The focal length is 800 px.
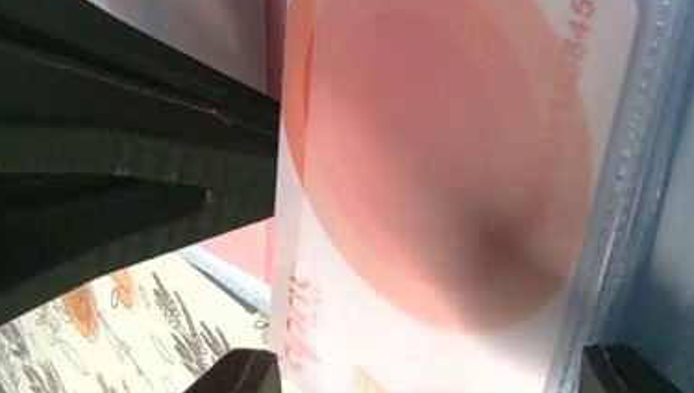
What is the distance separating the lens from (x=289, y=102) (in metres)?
0.118

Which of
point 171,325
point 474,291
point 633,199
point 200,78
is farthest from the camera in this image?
point 171,325

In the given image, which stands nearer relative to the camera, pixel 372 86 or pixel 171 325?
pixel 372 86

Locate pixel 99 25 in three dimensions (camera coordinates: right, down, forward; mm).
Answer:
(-36, -25, 117)

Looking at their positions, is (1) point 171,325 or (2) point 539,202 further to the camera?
(1) point 171,325

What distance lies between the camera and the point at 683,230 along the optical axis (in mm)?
81

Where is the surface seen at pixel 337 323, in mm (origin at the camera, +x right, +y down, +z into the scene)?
(-1, 19, 125)

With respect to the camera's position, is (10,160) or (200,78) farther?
(200,78)

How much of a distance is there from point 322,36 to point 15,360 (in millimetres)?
282

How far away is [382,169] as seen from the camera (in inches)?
4.19

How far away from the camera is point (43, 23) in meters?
0.112

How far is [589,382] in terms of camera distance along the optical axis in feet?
0.289

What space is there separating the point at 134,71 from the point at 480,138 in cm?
5.6

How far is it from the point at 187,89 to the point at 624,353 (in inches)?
2.91

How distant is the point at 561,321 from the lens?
0.301 ft

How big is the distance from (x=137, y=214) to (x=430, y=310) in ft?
0.168

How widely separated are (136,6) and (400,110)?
3.09 inches

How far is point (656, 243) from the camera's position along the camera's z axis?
0.276 ft

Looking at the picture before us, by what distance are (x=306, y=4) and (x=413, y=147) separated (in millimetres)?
26

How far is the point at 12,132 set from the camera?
101mm

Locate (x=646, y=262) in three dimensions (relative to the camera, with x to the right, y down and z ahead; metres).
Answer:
(0.033, 0.007, 0.086)

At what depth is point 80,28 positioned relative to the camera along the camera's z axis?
0.377ft

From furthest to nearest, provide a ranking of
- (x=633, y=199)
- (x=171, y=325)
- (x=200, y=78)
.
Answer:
(x=171, y=325) → (x=200, y=78) → (x=633, y=199)
